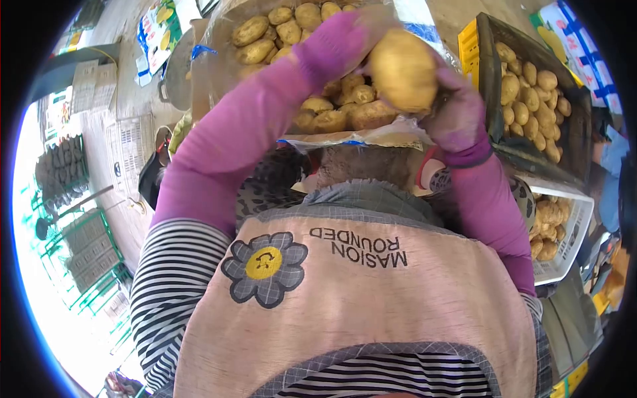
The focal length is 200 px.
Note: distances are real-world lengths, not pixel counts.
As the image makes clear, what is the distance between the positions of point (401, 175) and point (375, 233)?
1.829 ft

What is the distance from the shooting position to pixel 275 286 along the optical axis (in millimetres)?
130

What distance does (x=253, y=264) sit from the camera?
145mm

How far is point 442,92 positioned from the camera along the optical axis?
0.185 meters

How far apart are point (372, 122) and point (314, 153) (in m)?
0.364

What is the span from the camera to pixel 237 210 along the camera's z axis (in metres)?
0.377

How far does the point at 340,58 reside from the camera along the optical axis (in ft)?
0.522

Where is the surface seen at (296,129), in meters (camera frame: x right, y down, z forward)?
(-0.066, -0.168, 0.443)

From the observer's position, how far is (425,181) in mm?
610

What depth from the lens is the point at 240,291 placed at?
123 mm

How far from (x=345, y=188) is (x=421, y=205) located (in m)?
0.139

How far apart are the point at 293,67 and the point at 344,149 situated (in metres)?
0.524

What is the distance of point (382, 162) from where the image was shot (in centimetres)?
68.0

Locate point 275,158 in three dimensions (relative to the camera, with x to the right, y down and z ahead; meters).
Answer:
(-0.131, -0.118, 0.519)

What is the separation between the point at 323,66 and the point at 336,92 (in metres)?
0.321

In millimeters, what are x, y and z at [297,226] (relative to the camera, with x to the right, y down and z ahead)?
(-24, 21, 177)

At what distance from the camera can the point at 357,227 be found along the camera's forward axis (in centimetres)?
18.6
